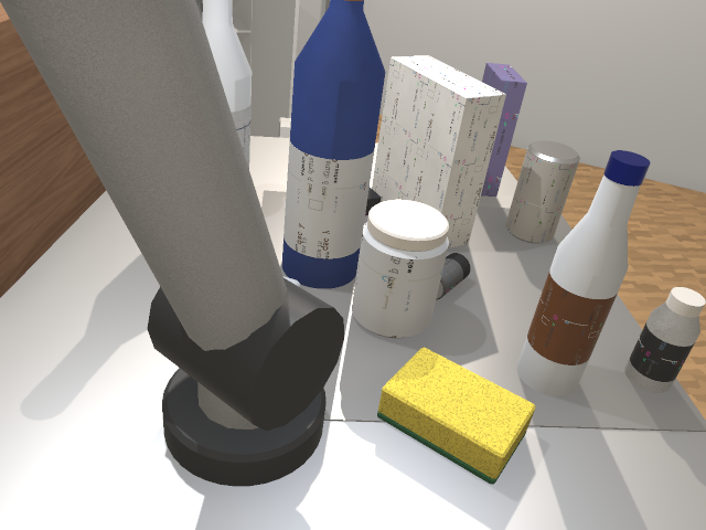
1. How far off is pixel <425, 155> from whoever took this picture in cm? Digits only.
76.1
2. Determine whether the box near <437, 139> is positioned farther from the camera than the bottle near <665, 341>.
yes
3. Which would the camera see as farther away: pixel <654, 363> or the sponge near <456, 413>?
pixel <654, 363>
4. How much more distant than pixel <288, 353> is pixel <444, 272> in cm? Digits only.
27.0
